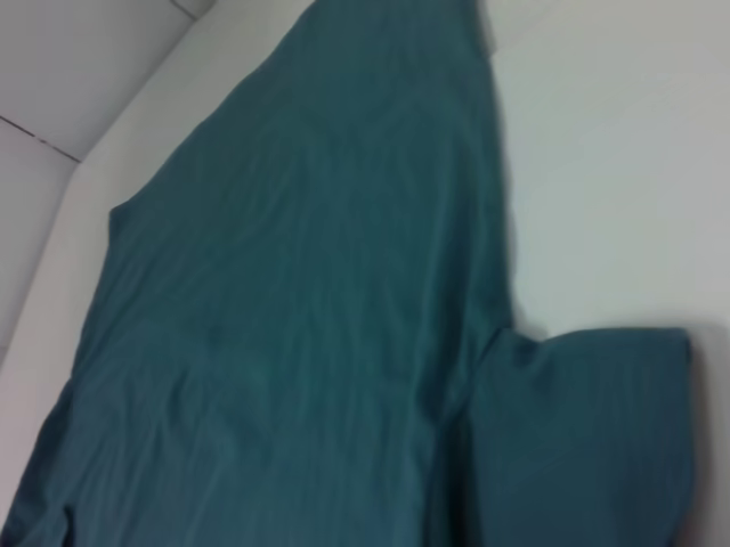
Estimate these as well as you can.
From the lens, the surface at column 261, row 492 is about 14.0 in away.
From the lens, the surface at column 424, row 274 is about 13.3 in away.
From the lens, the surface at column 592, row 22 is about 13.2 in away.
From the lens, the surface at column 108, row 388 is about 23.4 in away.
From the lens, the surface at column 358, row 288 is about 14.8 in away.
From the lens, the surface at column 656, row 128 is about 10.8 in away.
